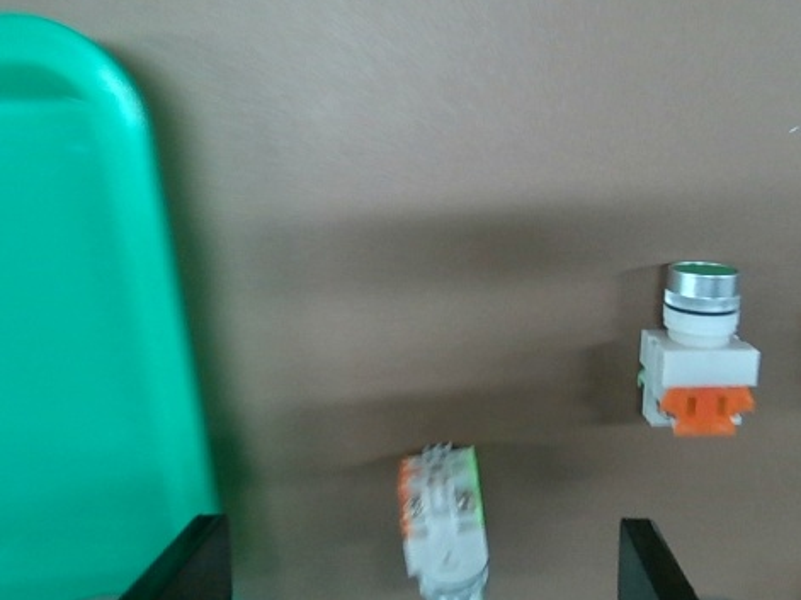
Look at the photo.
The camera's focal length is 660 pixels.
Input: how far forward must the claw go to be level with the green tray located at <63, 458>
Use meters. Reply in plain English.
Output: The green tray located at <63, 458> lies ahead of the gripper tips, along the gripper axis, by 0.105 meters.
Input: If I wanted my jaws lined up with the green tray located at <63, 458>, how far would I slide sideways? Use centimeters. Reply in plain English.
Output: Compared with the fingertips, the green tray located at <63, 458> sits off to the side by 15.8 centimeters to the left.
